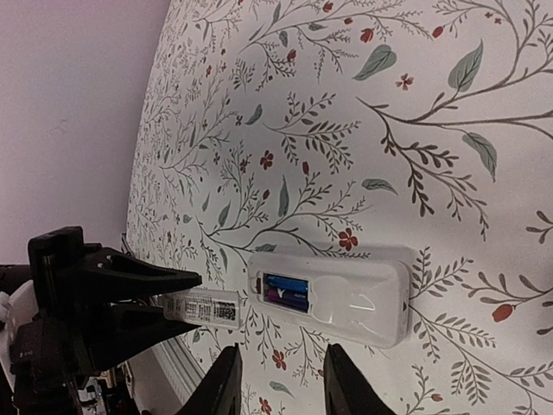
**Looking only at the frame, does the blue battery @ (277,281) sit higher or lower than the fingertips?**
Higher

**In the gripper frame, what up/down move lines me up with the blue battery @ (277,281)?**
Down: 1.7 inches

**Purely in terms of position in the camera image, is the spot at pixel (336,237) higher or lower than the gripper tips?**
Higher

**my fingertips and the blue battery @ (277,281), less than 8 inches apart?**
Yes

